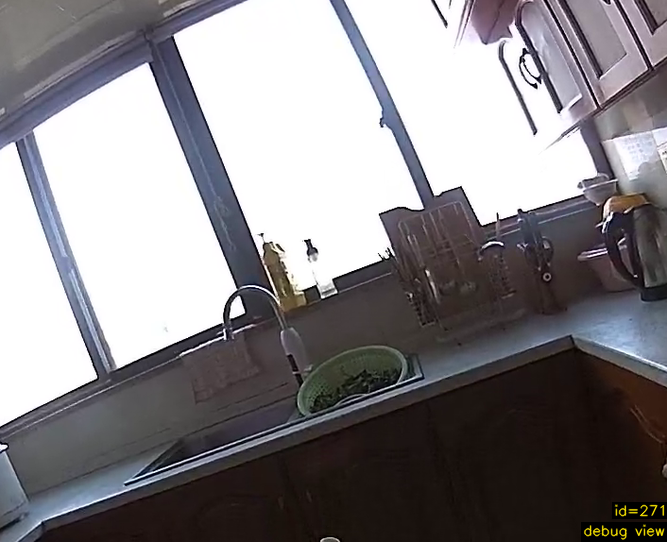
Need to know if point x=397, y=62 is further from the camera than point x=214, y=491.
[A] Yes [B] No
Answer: A
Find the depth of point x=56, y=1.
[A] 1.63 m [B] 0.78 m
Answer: A
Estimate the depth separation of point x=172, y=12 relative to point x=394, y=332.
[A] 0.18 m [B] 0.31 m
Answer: B
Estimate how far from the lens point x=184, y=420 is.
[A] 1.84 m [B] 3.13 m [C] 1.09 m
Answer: A
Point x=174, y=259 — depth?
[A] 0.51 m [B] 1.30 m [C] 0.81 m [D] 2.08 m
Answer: D
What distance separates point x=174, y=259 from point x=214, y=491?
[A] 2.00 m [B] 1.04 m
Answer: B
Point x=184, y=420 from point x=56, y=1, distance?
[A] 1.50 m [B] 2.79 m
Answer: A
